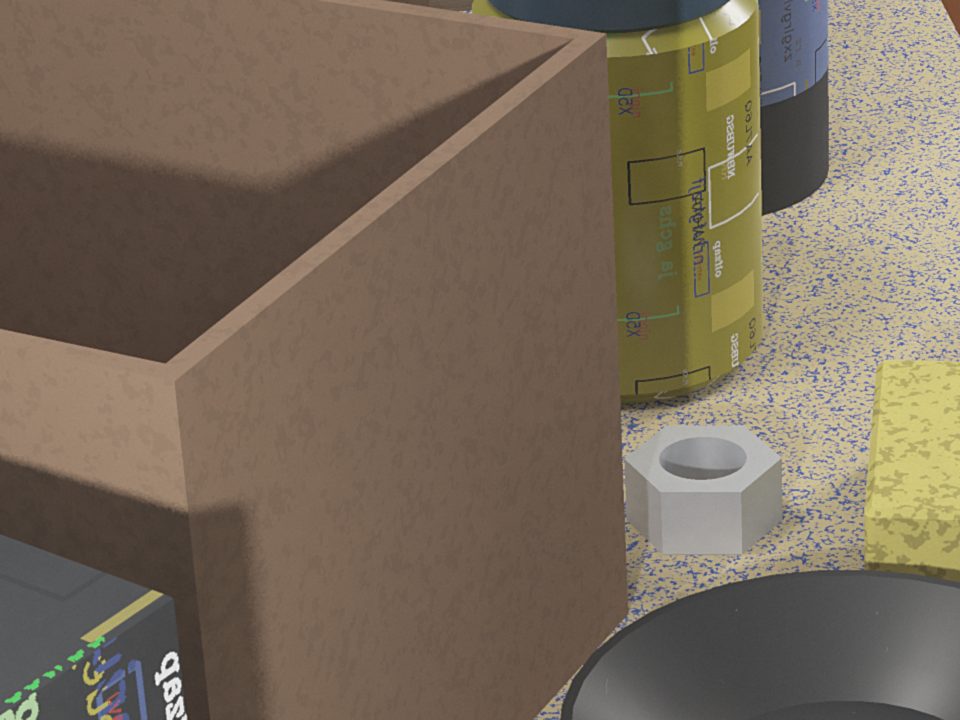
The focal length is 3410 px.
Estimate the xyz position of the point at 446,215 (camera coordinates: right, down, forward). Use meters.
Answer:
(-0.008, -0.034, 0.792)

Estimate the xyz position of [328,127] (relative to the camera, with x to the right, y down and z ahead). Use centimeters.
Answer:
(-4.0, -6.1, 89.9)

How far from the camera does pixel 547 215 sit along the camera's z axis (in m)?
0.840

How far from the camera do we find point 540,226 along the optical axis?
83.8cm

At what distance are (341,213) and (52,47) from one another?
9.5cm

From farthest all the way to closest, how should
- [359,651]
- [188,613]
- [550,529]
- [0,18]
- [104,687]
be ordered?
1. [0,18]
2. [550,529]
3. [359,651]
4. [188,613]
5. [104,687]

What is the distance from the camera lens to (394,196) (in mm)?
772

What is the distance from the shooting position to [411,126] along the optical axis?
88.5 centimetres

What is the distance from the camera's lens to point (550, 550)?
0.877 meters

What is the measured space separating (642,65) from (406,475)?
0.224 meters

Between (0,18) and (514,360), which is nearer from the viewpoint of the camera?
(514,360)

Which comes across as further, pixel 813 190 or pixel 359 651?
pixel 813 190

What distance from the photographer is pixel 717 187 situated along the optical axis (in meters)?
1.009

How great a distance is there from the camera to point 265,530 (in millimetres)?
742

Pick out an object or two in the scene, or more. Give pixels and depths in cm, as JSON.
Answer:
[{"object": "nut", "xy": [703, 489], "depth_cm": 94.7}]

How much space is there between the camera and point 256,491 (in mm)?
736

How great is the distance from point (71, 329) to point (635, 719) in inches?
8.59

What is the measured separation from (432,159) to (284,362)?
0.253 ft
